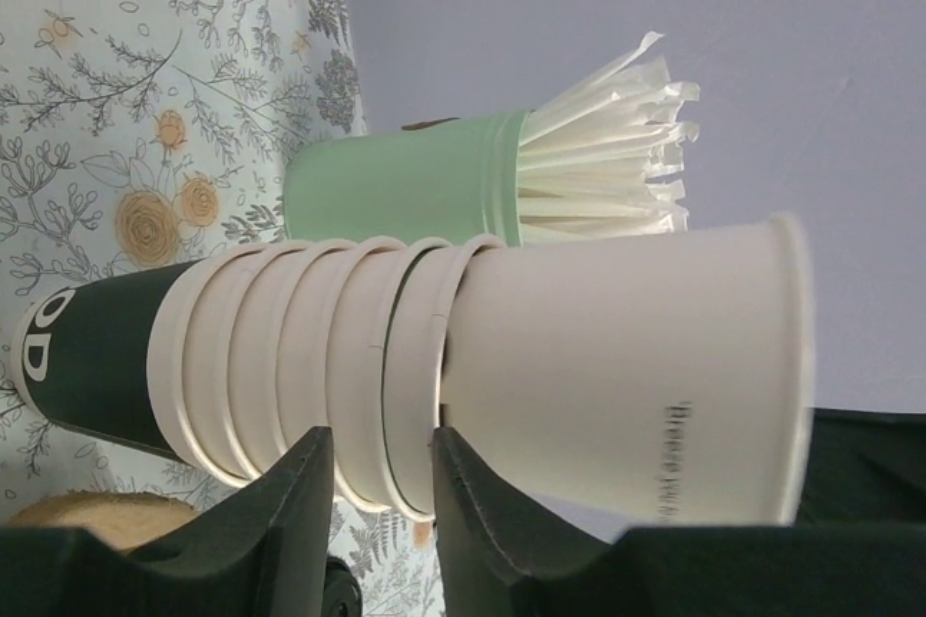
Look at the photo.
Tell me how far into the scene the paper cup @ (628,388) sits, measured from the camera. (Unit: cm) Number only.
13.5
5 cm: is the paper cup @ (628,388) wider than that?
yes
